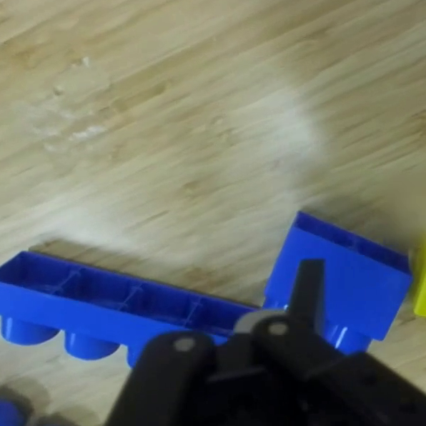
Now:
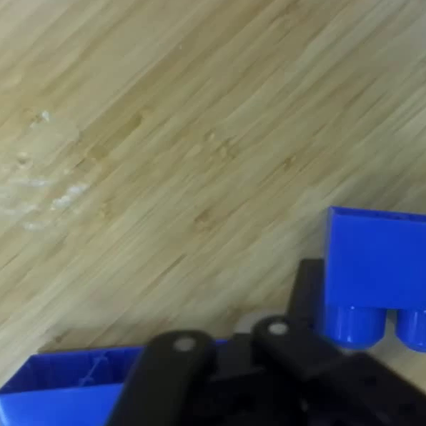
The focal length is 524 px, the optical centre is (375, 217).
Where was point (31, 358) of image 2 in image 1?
[22, 253]
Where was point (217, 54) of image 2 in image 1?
[243, 55]
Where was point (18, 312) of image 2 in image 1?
[21, 212]
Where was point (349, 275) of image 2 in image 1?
[290, 278]
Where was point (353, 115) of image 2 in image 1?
[343, 141]
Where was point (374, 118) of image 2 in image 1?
[360, 149]
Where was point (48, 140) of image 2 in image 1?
[83, 83]
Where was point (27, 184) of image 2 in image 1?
[56, 112]
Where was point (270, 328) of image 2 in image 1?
on the gripper
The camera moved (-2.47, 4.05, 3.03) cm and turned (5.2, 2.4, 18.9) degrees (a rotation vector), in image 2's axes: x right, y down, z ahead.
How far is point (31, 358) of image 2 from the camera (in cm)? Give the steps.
Same point in image 1: (22, 253)
Lens distortion: small
With the camera's turn undone = (22, 253) rotated by (-5.2, -2.4, -18.9) degrees = (22, 425)
Shift in y = 425 - 358 = 67 px
Pixels from centre = 425 - 217 = 208 px
Depth = (focal length × move down - pixels from centre × move ahead) / shift = (524 × 4.05 - 208 × 3.03) / 67 = (2122.2 - 630.24) / 67 = 1491.96 / 67 = 22.3 cm
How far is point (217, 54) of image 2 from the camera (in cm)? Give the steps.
Same point in image 1: (243, 55)
Lens distortion: small
With the camera's turn undone = (243, 55) rotated by (-5.2, -2.4, -18.9) degrees = (185, 157)
Shift in y = 157 - 54 = 103 px
Pixels from centre = 157 - 217 = -60 px
Depth = (focal length × move down - pixels from centre × move ahead) / shift = (524 × 4.05 - (-60) × 3.03) / 103 = (2122.2 - (-181.8)) / 103 = 2304 / 103 = 22.4 cm
